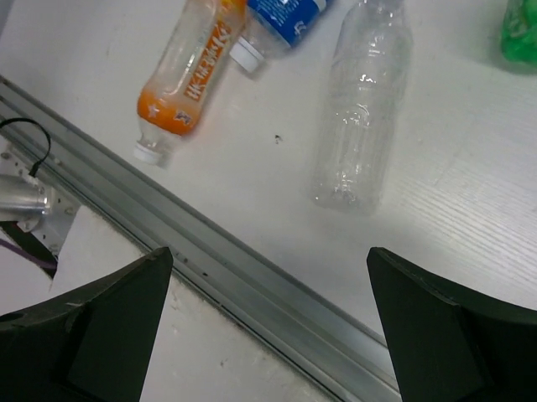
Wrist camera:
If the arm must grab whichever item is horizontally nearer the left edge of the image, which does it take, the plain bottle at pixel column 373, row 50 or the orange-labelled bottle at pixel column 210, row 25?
the orange-labelled bottle
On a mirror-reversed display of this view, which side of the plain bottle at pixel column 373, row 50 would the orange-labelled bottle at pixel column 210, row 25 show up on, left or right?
right
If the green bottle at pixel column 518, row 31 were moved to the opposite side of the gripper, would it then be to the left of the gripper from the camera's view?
yes
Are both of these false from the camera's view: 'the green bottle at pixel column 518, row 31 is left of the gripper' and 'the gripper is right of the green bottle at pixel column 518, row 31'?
yes
